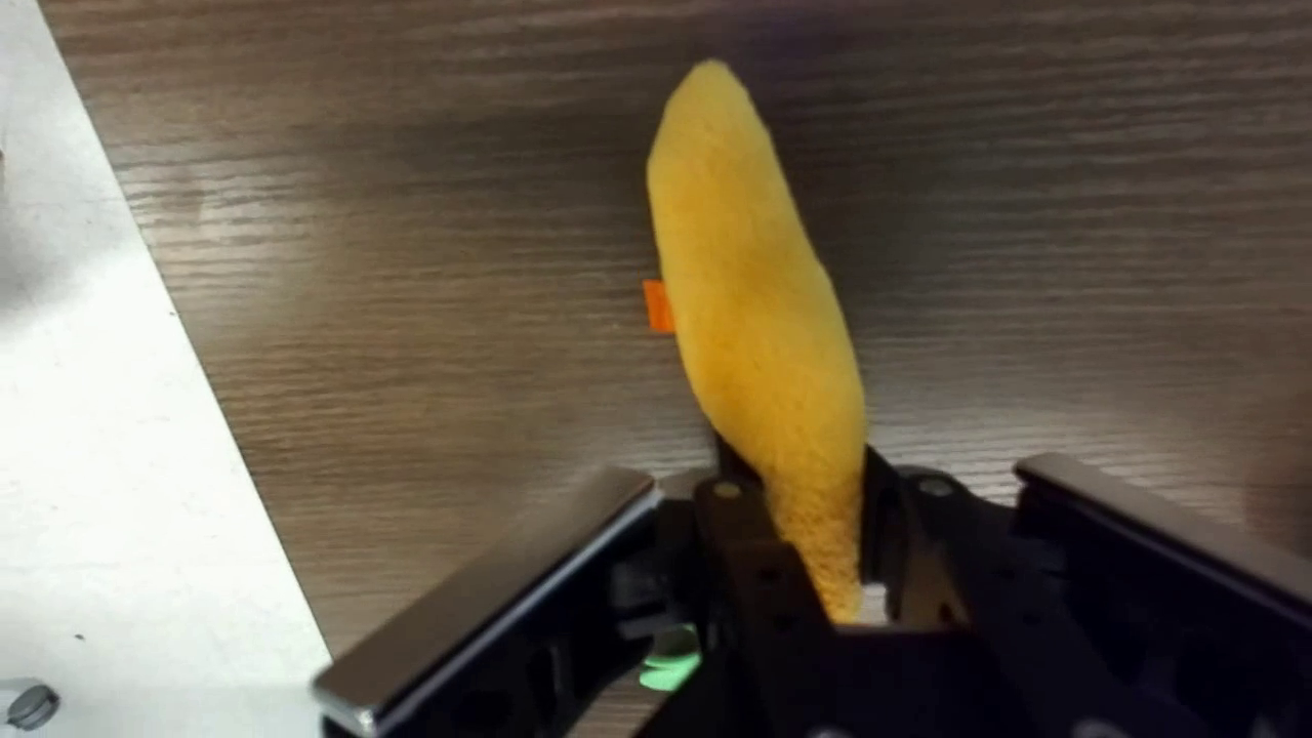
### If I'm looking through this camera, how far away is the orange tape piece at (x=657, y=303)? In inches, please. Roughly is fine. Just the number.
7

